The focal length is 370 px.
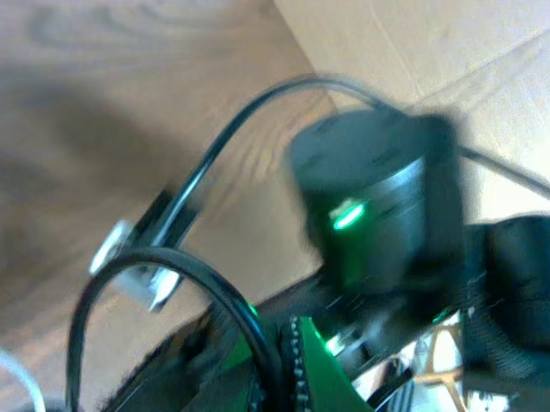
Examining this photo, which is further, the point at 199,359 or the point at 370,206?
the point at 199,359

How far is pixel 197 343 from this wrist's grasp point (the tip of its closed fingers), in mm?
80

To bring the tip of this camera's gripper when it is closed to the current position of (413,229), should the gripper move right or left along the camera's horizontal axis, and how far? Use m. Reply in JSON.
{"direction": "right", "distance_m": 0.051}

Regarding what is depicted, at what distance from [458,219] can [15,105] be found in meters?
0.375

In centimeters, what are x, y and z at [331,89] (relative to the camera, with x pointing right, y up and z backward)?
(12.7, 26.1, -83.3)

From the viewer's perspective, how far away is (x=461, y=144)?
134 mm

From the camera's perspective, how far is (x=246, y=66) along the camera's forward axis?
634 mm

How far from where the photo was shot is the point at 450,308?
0.173 metres

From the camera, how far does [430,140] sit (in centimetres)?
13.6

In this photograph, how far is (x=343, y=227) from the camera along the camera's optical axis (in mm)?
134

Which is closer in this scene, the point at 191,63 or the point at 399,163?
the point at 399,163

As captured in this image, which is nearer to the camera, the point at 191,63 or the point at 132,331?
the point at 132,331

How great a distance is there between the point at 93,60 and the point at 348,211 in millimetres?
399

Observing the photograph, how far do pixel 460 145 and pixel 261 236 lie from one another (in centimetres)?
39.8

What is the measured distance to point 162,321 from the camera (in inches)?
14.48

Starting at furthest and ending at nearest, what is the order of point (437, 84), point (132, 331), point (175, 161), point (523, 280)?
point (437, 84) > point (175, 161) > point (132, 331) > point (523, 280)

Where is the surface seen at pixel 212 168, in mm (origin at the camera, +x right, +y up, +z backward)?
(-82, 49, -491)

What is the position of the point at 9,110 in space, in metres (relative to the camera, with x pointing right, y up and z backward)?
(-0.236, 0.085, -0.331)

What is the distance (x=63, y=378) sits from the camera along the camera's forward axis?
0.954 ft

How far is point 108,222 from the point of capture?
36.2 centimetres

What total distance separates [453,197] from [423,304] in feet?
0.220

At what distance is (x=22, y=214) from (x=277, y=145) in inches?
15.51

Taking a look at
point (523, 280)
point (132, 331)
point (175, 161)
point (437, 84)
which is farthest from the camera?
point (437, 84)

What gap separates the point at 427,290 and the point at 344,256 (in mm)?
42

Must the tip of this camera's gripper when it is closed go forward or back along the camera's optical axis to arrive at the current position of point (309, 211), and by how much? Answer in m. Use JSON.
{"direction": "forward", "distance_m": 0.048}

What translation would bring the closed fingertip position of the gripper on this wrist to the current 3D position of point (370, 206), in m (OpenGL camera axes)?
(0.033, 0.034, -0.033)

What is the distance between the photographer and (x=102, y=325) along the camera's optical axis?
0.326 meters
